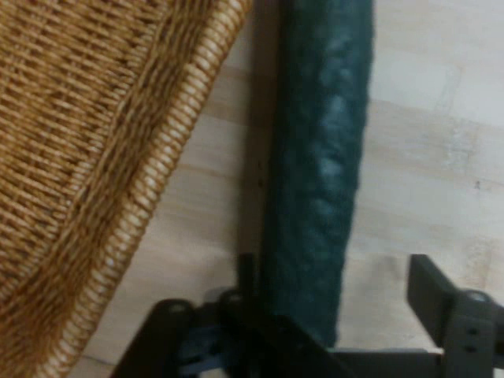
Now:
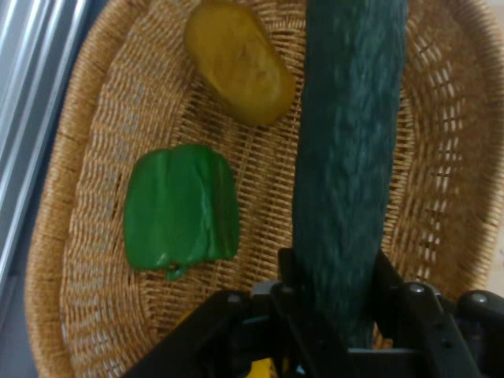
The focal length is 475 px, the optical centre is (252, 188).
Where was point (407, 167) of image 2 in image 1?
[158, 17]
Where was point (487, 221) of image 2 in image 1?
[193, 62]
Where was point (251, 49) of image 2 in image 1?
out of view
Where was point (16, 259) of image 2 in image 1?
out of view
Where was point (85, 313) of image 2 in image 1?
out of view
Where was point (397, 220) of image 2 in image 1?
[127, 91]
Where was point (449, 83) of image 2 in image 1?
out of view
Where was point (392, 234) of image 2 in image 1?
[116, 110]
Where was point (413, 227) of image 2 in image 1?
[145, 103]
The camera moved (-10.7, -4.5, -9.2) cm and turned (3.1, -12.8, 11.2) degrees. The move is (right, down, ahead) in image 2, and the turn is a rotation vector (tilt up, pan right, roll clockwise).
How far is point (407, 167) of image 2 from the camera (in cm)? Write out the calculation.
In image 1: (158, 17)
Lens distortion: small
Corrected for the turn = (158, 17) rotated by (-3.1, 12.8, -11.2) degrees = (238, 60)
Shift in x = 238 - 407 = -169 px
Pixels from centre = 238 - 252 = -14 px
Depth = (focal length * move right - pixels from centre * move ahead) / shift = (475 * (-10.7) - (-14) * (-9.2)) / (-169) = (-5082.5 - 128.8) / (-169) = -5211.3 / (-169) = 30.8 cm
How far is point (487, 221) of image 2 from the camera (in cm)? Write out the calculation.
In image 1: (193, 62)
Lens distortion: small
Corrected for the turn = (193, 62) rotated by (-3.1, 12.8, -11.2) degrees = (279, 93)
Shift in x = 279 - 487 = -208 px
Pixels from centre = 279 - 252 = 27 px
Depth = (focal length * move right - pixels from centre * move ahead) / shift = (475 * (-10.7) - 27 * (-9.2)) / (-208) = (-5082.5 - (-248.4)) / (-208) = -4834.1 / (-208) = 23.2 cm
